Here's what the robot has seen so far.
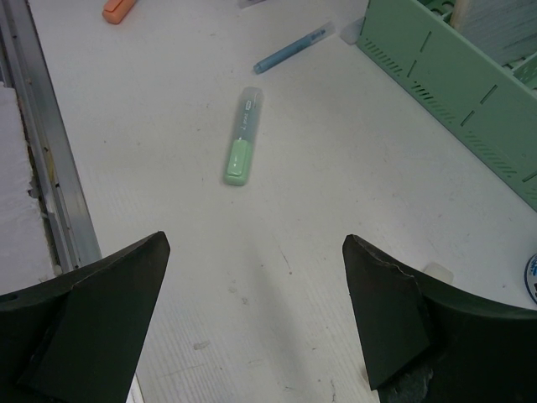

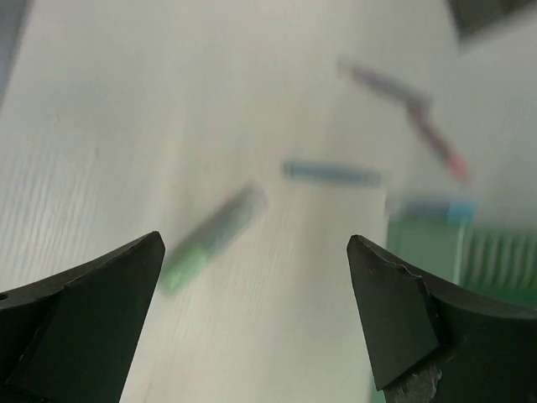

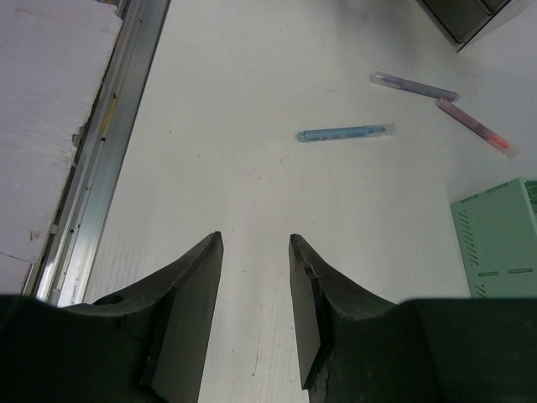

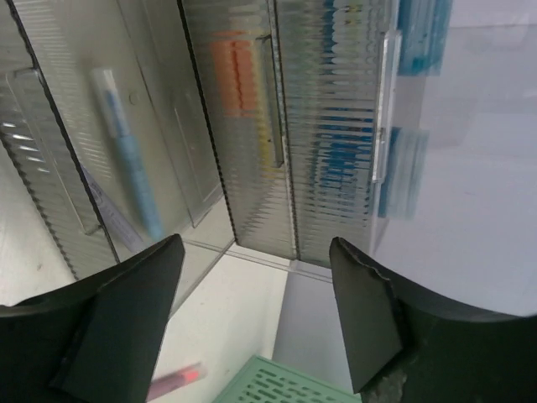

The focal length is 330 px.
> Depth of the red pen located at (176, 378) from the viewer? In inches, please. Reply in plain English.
The camera is separated from the red pen located at (176, 378) by 12.3 in.
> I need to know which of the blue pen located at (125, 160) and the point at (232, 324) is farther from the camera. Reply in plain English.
Between the blue pen located at (125, 160) and the point at (232, 324), the more distant from the lens is the point at (232, 324).
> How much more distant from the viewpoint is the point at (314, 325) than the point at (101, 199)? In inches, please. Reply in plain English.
With the point at (101, 199) set to zero depth, the point at (314, 325) sits at 14.2 in.
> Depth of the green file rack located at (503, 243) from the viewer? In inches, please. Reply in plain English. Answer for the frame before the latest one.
The range from the camera to the green file rack located at (503, 243) is 12.2 in.
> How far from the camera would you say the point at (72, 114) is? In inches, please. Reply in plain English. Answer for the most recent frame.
The estimated depth of the point at (72, 114) from the camera is 7.0 in.
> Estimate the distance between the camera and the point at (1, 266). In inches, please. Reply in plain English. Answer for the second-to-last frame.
The point at (1, 266) has a depth from the camera of 10.6 in.
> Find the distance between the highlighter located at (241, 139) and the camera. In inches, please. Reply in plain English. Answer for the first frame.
The z-distance from the camera to the highlighter located at (241, 139) is 13.5 in.
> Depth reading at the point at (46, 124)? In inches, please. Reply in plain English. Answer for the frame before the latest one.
From the lens, the point at (46, 124) is about 12.2 in away.
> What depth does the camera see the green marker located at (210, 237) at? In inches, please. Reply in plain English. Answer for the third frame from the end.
The range from the camera to the green marker located at (210, 237) is 11.5 in.
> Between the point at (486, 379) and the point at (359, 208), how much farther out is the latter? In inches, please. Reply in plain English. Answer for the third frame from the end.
The depth gap between the point at (486, 379) and the farther point at (359, 208) is 11.2 in.
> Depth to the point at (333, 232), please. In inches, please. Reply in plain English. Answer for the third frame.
Measured from the camera, the point at (333, 232) is 13.3 in away.
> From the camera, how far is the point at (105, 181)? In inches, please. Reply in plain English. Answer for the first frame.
The point at (105, 181) has a depth from the camera of 13.4 in.
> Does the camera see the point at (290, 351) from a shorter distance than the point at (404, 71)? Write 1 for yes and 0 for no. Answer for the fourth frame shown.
0
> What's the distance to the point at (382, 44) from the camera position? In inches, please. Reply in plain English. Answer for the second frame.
The point at (382, 44) has a depth from the camera of 13.7 in.
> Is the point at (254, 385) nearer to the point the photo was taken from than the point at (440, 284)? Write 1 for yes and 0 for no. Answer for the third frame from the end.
0
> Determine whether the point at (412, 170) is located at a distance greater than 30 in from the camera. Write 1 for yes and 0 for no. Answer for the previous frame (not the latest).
0
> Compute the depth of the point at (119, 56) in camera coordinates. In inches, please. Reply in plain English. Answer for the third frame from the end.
The camera is separated from the point at (119, 56) by 10.3 in.
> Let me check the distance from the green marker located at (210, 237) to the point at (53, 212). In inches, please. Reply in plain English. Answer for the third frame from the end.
The actual distance between the green marker located at (210, 237) and the point at (53, 212) is close to 4.8 in.
